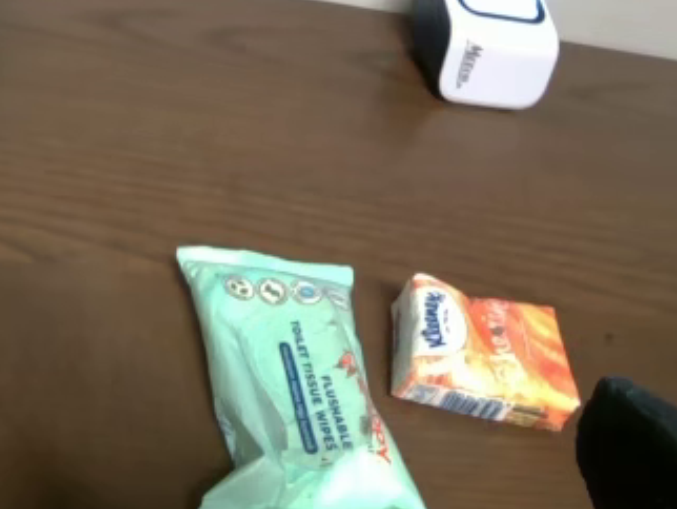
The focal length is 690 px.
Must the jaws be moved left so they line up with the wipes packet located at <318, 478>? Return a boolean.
False
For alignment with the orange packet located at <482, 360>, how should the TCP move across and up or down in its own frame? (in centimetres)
9.8 right / 12.5 down
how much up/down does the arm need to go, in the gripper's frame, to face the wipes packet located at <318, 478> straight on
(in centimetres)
12.4 down
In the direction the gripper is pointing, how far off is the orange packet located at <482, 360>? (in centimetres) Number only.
15.2
